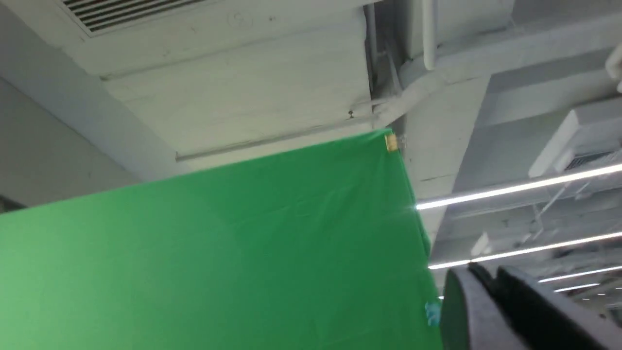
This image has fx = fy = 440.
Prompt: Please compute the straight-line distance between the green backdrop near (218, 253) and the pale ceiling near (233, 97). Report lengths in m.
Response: Around 2.152 meters.

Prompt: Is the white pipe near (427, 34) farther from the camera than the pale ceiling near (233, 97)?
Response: No

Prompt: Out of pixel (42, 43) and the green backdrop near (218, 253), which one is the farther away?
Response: That's pixel (42, 43).

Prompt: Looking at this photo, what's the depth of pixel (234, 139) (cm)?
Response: Around 326.5 centimeters.

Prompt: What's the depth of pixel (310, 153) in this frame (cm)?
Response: Around 80.2 centimeters.

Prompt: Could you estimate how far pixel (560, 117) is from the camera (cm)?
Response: Pixel (560, 117) sits about 380.9 centimeters away.

